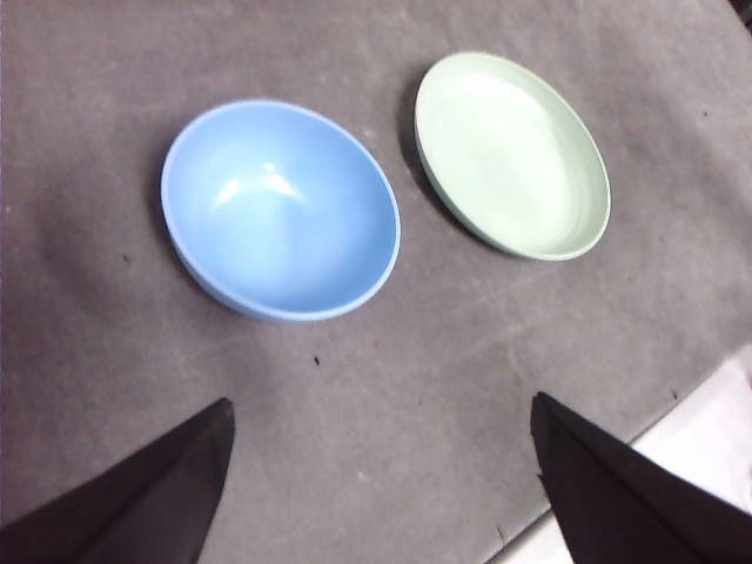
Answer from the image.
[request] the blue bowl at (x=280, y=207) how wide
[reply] 13.9 centimetres
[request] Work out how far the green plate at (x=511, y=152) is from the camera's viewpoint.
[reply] 48.6 centimetres
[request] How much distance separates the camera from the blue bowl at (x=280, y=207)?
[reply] 34.9 centimetres
